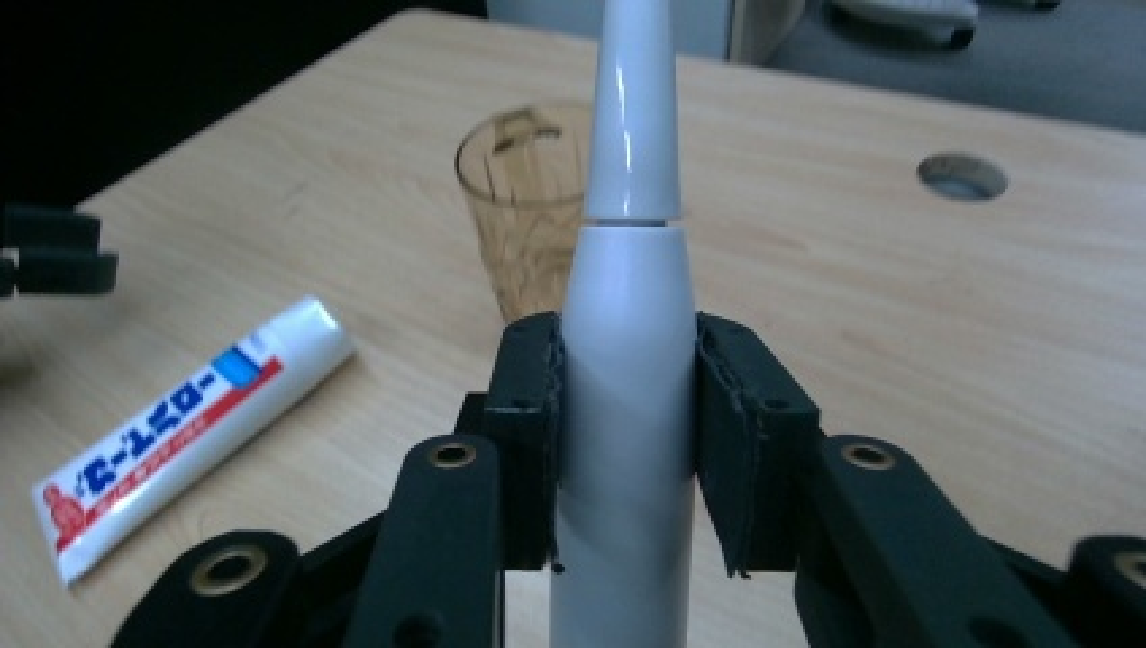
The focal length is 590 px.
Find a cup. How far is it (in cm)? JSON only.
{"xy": [522, 155], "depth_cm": 28.6}
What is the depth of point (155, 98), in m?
1.140
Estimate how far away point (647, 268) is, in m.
0.090
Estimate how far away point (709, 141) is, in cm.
41.0
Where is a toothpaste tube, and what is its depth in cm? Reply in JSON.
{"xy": [109, 490], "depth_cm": 25.4}
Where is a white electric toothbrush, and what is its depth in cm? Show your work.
Pixel: (631, 314)
Edges: (563, 322), (692, 327)
Span in the image = sqrt((692 - 563)^2 + (327 - 322)^2) = 129 px
Real span ≈ 2.1 cm
Depth = focal length * real span / span in the image = 590 * 2.1 / 129 = 9.6 cm
